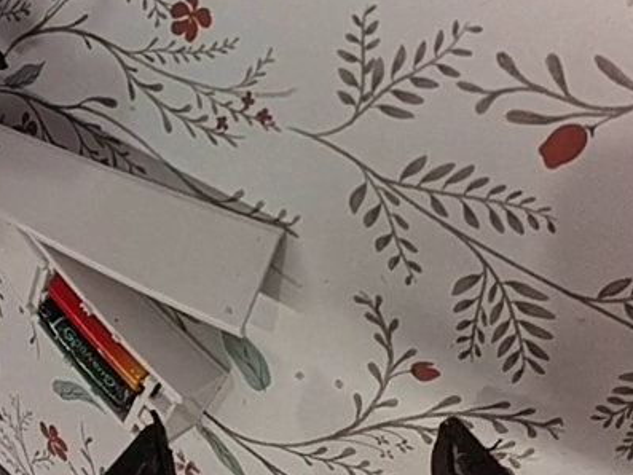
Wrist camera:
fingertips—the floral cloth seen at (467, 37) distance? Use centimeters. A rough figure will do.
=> 9 centimeters.
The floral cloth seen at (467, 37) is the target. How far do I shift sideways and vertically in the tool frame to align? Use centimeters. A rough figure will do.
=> 4 centimeters right and 7 centimeters up.
